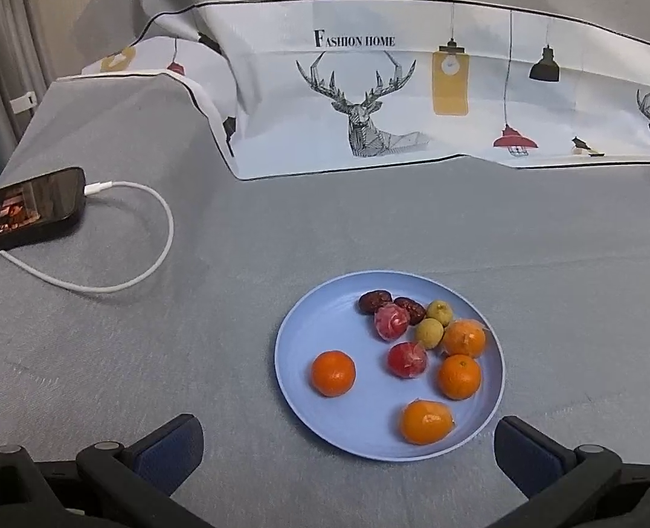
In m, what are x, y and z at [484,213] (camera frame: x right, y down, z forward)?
(0.202, -0.067, 0.547)

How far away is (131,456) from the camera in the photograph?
9.4 centimetres

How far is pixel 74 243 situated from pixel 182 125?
22.9 centimetres

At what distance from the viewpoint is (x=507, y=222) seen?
535mm

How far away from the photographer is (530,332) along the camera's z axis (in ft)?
1.350

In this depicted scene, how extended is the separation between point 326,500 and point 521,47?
0.702 meters

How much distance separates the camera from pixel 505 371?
352 mm

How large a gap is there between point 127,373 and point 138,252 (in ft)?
0.303

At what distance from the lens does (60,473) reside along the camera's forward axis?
0.081 metres

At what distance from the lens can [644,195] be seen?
0.589m

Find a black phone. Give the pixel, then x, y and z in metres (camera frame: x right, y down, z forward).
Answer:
(0, 219), at (-0.245, -0.040, 0.273)

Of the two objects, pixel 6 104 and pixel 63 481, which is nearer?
pixel 63 481

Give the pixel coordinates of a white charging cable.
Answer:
(136, 276)

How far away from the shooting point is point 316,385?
1.161 feet

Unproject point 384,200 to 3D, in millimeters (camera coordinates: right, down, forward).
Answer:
(75, -82, 565)

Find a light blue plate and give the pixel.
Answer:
(317, 409)

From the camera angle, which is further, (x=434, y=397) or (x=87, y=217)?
(x=434, y=397)

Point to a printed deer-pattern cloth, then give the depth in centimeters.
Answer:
[426,107], 68.8 centimeters

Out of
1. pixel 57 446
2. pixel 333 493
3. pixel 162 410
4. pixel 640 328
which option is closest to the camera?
pixel 57 446

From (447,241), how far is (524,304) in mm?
119

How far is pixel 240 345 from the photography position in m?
0.383
